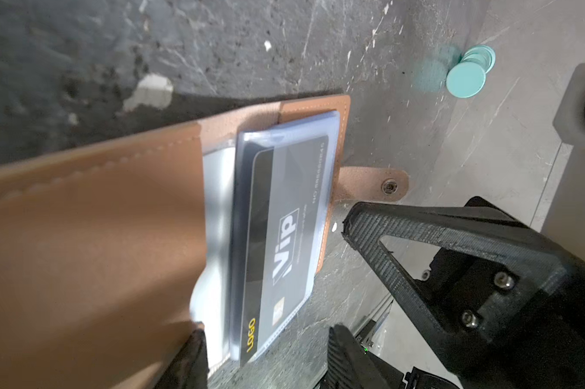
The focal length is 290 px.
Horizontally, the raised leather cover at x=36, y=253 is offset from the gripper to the left.
